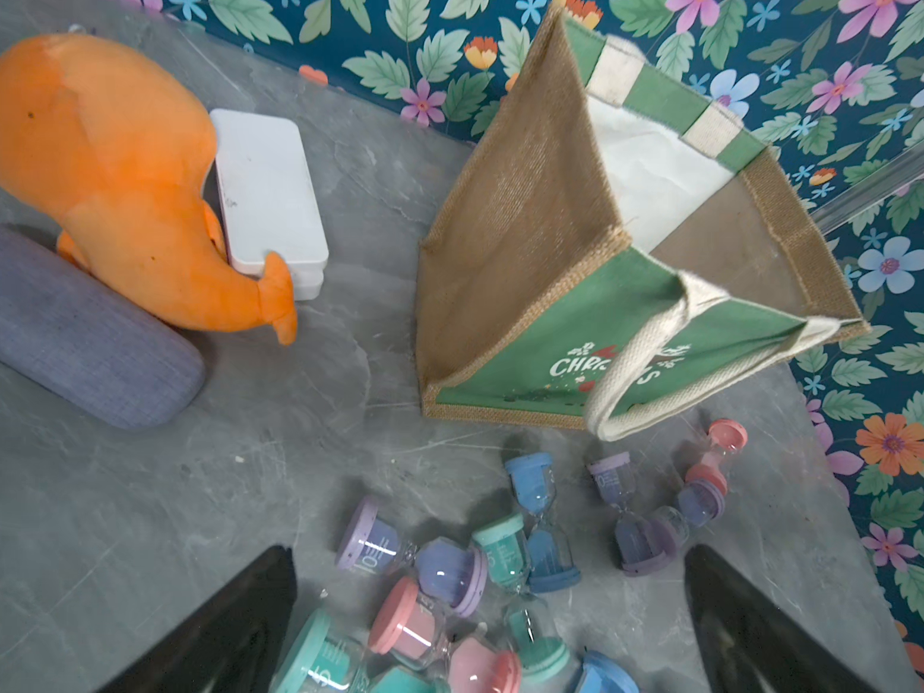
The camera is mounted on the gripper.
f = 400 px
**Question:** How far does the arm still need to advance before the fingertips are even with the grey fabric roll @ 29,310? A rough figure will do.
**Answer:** About 6 in.

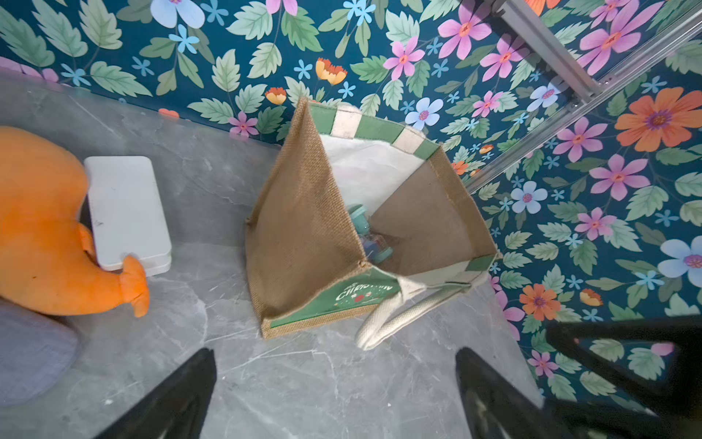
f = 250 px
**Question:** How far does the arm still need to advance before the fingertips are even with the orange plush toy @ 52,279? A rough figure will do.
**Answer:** About 5 in.

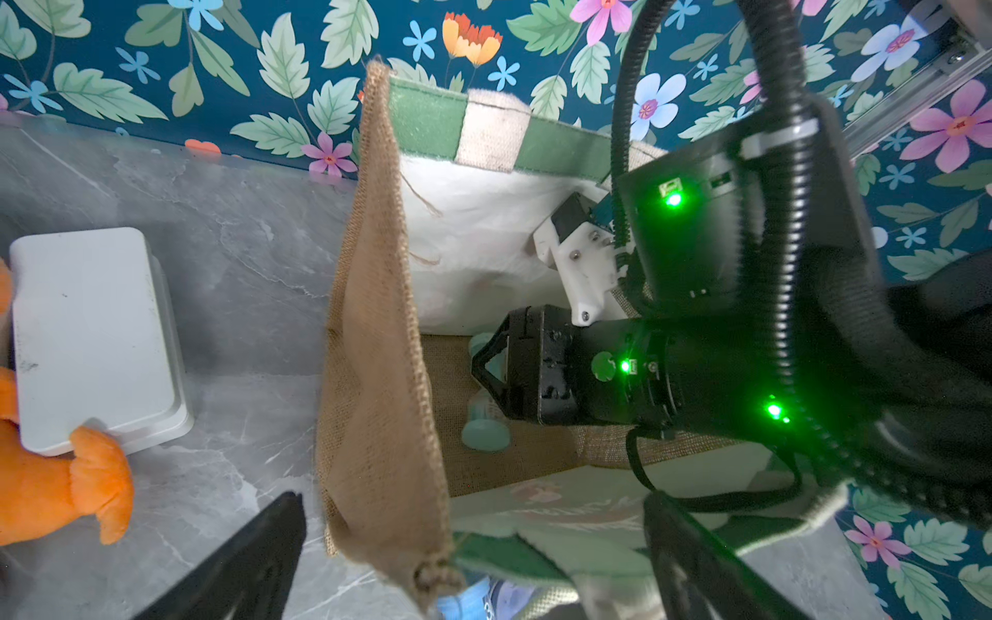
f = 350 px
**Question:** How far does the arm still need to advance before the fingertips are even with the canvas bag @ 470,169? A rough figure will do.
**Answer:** About 6 in.

